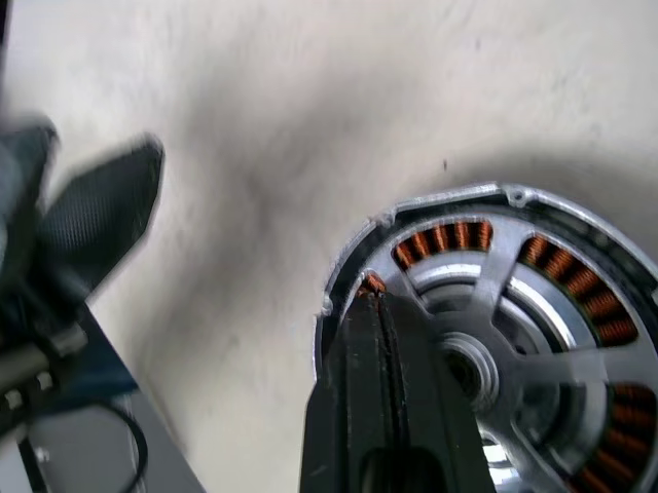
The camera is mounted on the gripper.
### Give me the difference in range between the surface at (279, 385) and the surface at (139, 194), the first being farther. Round it. Write numbers in words.
Four centimetres.

### What depth does the camera see the spoked wheel at (494, 339) at? Round it. Write numbers in words.
Nine centimetres.

### Check whether the distance from the camera to the surface at (210, 362) exceeds 10 centimetres.
Yes.

### Which of these is closer to the viewer: the motor housing at (483, 308) or the surface at (231, 471)?
The motor housing at (483, 308).

